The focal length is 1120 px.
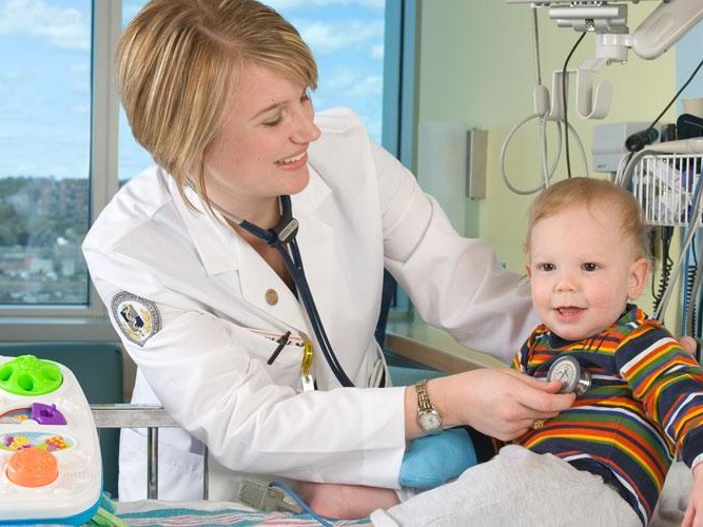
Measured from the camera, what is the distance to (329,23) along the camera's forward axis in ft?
13.6

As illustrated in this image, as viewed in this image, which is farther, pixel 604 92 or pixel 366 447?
pixel 604 92

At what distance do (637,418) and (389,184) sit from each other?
60 cm

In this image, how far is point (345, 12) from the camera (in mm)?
4150

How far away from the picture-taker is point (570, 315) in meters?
1.33

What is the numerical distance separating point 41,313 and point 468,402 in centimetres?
299

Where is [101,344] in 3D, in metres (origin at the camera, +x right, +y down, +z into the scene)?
(-0.80, 0.26, 3.54)

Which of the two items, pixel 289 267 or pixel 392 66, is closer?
pixel 289 267

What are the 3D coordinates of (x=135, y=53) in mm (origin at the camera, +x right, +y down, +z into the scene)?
(-284, -276, 1461)

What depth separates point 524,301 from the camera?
1603 mm

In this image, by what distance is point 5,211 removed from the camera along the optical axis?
13.2 feet

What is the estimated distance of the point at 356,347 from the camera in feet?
5.42

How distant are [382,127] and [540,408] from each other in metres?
3.10

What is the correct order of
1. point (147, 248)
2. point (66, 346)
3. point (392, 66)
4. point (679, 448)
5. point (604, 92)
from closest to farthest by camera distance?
1. point (679, 448)
2. point (147, 248)
3. point (604, 92)
4. point (66, 346)
5. point (392, 66)

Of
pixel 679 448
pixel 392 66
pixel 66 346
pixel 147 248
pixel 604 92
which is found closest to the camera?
pixel 679 448

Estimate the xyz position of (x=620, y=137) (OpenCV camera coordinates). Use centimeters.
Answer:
(52, -24, 221)

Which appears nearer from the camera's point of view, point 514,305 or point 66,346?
point 514,305

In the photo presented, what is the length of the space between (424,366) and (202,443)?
189cm

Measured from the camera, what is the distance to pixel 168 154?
1.49 metres

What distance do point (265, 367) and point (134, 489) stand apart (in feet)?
1.21

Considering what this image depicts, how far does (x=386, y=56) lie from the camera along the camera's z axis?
164 inches

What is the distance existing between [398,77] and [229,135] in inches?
108

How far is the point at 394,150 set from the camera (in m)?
4.19
